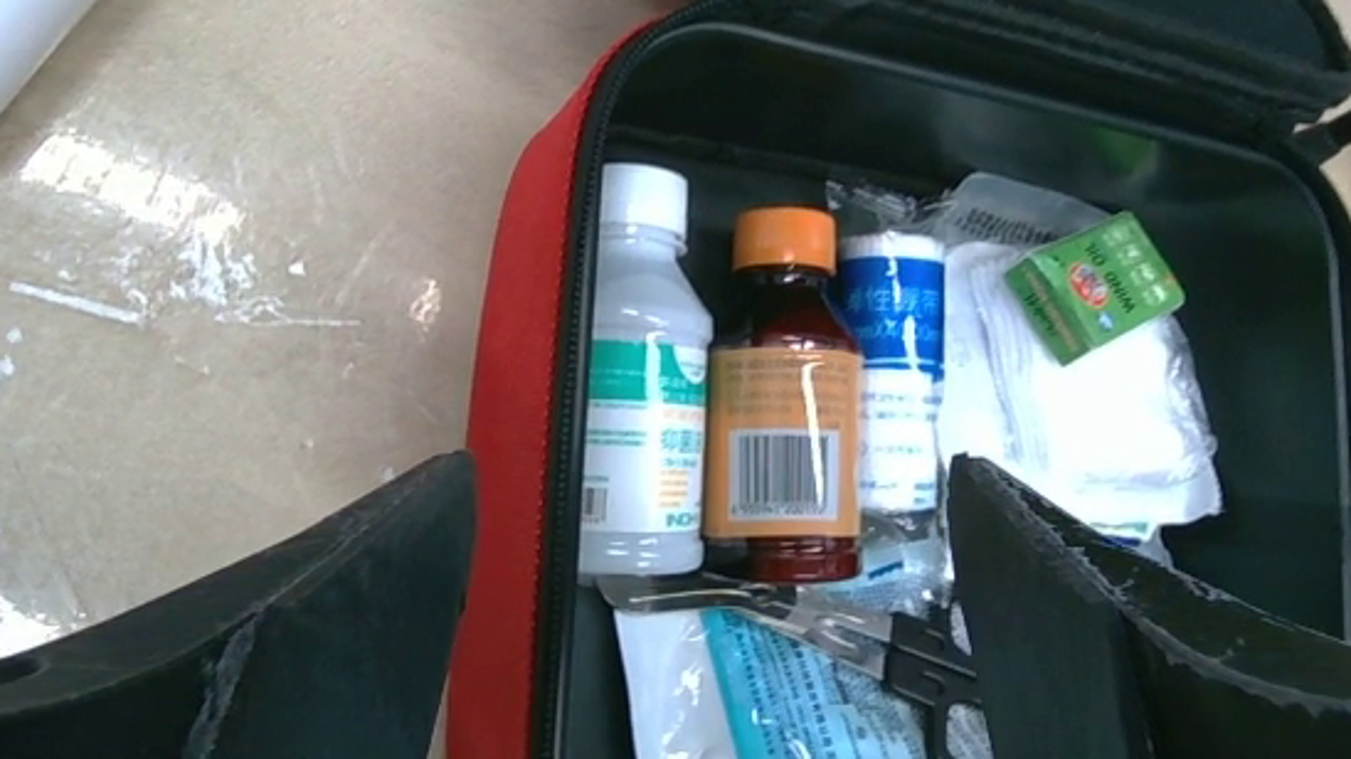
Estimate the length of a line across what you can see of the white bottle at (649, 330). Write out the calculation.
True size ≈ 9.8 cm
Edge pixels: (639, 570), (657, 169)
Apparent size = √((657 − 639)² + (570 − 169)²) = 401 px
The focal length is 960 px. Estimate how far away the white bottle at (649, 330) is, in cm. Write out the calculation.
Depth = focal length × true size ÷ apparent size = 960 × 9.8 ÷ 401 = 23.5 cm
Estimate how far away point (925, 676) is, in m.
0.28
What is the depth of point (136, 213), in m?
0.23
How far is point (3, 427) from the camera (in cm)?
21.1
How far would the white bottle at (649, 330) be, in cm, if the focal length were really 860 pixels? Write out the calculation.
Depth = focal length × true size ÷ apparent size = 860 × 9.8 ÷ 401 = 21.0 cm
